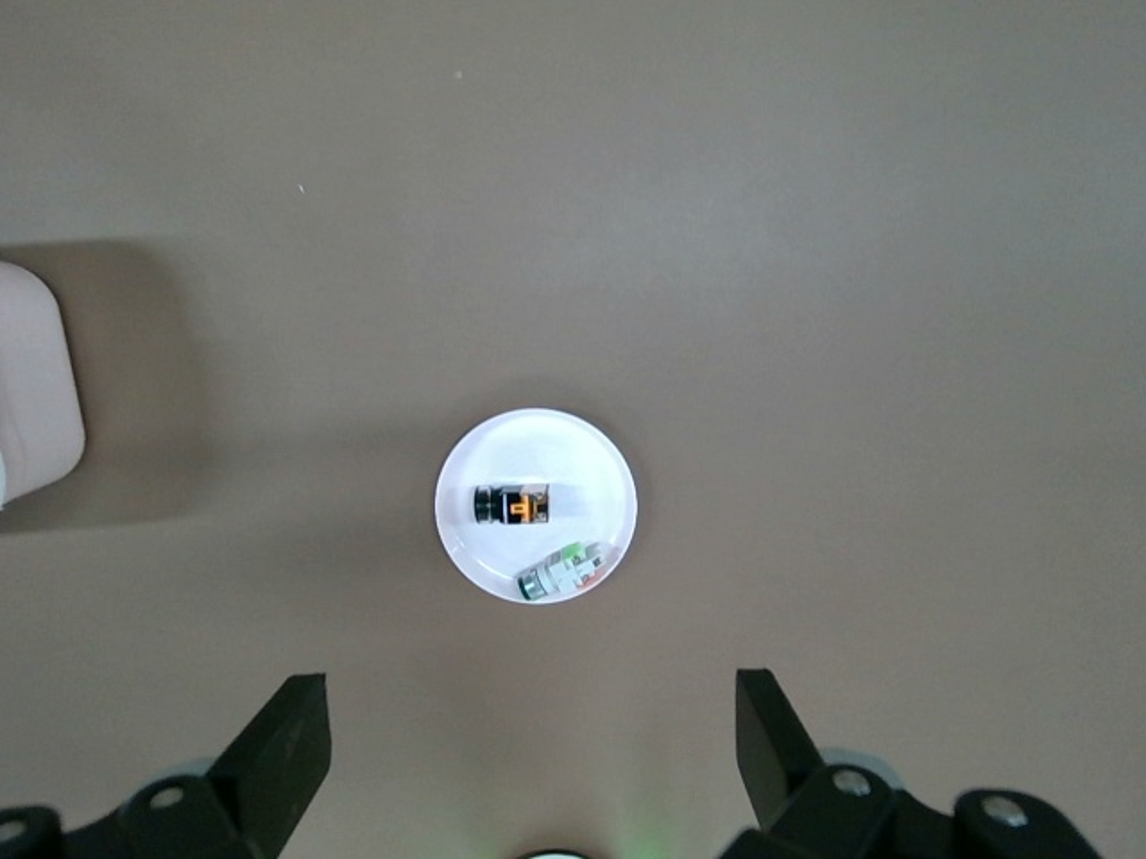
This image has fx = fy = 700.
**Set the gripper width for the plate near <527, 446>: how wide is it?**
Approx. 7.2 inches.

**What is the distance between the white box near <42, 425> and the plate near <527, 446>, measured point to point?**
Approx. 15.9 inches.

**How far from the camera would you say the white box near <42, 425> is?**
Approx. 22.4 inches.

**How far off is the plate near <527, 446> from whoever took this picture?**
Approx. 25.2 inches.

